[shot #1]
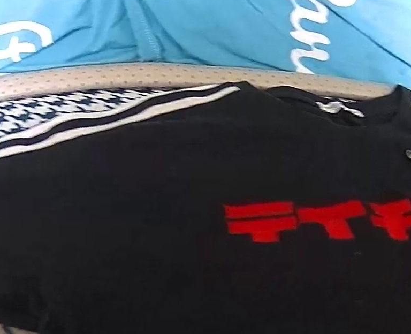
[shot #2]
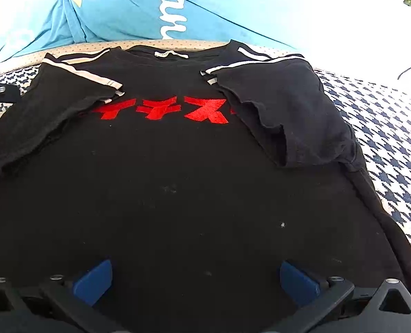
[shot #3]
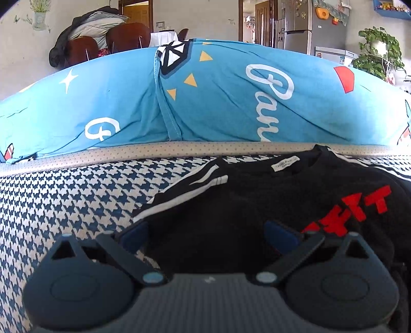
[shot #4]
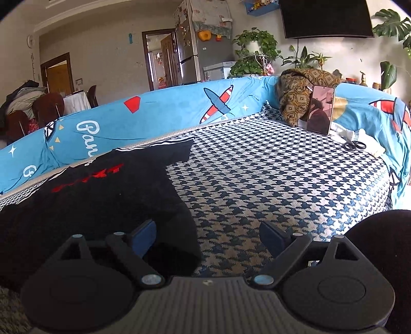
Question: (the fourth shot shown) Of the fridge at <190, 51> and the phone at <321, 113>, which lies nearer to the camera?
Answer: phone

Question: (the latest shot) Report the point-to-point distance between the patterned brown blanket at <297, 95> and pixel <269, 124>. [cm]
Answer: 14.4

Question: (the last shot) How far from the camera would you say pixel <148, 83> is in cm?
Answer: 380.5

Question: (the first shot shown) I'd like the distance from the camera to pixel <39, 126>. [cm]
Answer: 28.6

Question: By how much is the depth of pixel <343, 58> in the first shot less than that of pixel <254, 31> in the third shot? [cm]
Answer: 306.3

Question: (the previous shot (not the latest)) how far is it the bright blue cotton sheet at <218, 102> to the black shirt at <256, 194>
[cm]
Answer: 15.9

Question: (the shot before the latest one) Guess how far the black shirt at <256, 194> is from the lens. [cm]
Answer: 20.3

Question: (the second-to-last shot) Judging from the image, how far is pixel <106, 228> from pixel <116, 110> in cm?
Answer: 19.3

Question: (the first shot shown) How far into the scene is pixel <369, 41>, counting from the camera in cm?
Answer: 36.8

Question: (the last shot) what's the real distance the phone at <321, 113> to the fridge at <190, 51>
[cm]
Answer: 223.7

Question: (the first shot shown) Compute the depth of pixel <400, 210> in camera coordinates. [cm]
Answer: 24.5

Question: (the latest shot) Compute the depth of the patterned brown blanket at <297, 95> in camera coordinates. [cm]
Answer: 51.2

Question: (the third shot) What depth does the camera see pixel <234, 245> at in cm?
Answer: 15.6

